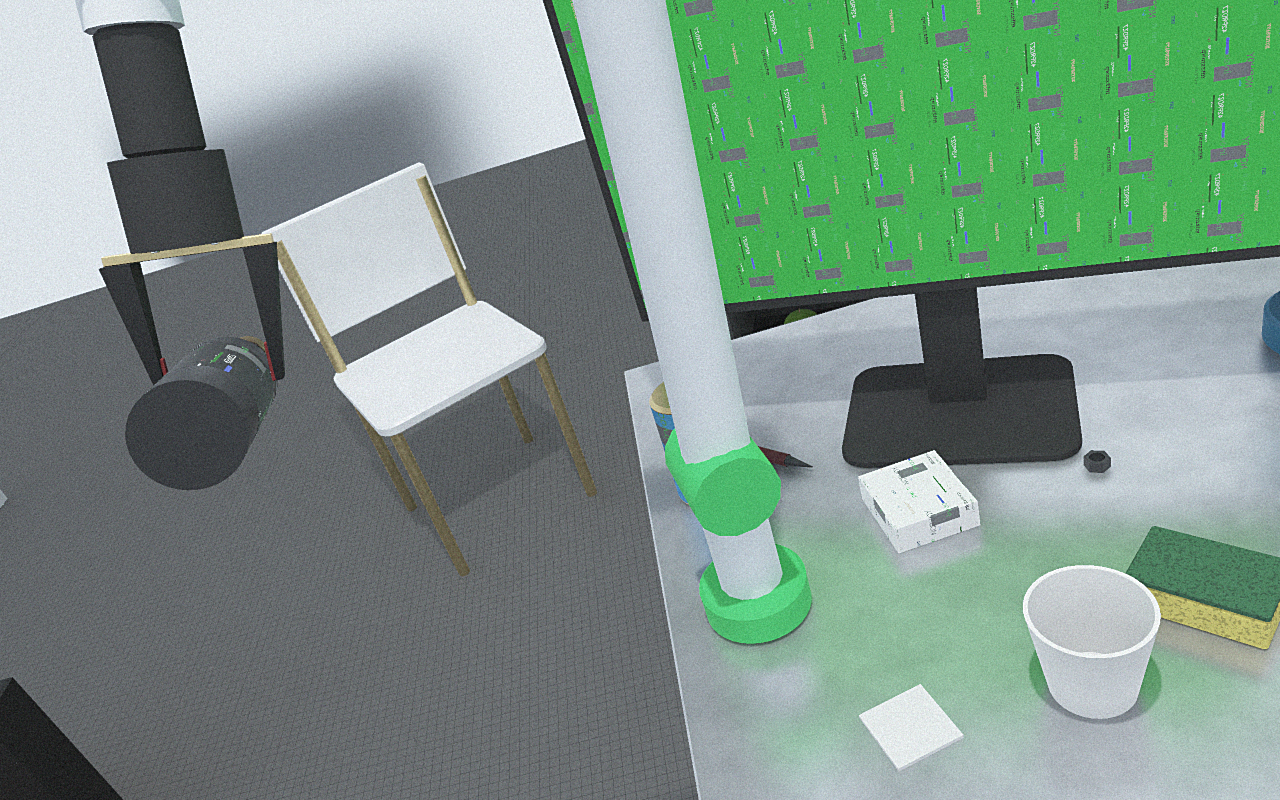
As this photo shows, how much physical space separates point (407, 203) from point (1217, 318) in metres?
1.86

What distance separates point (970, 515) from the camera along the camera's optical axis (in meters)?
0.83

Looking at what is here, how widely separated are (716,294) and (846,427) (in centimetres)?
38.0

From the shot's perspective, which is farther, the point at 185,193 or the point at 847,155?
the point at 847,155

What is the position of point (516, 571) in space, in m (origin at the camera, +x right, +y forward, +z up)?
(-0.297, 2.315, -0.413)

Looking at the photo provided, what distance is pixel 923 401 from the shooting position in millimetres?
989

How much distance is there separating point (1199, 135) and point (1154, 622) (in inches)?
15.56

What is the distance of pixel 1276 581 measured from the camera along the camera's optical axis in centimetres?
66.8

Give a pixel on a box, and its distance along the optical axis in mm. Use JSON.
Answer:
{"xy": [918, 501], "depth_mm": 839}

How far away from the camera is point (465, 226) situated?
178.42 inches

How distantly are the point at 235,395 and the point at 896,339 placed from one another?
0.80 metres

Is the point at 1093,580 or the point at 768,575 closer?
the point at 1093,580

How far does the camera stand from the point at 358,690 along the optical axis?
6.962ft

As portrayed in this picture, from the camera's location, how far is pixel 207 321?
4407 mm

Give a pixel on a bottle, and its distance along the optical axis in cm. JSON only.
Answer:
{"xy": [202, 414], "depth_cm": 50.5}

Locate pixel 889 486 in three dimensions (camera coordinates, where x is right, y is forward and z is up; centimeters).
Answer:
(22.5, 86.6, -7.8)

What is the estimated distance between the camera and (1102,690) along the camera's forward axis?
0.63 m

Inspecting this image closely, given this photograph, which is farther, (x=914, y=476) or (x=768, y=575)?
(x=914, y=476)

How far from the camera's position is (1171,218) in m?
0.80
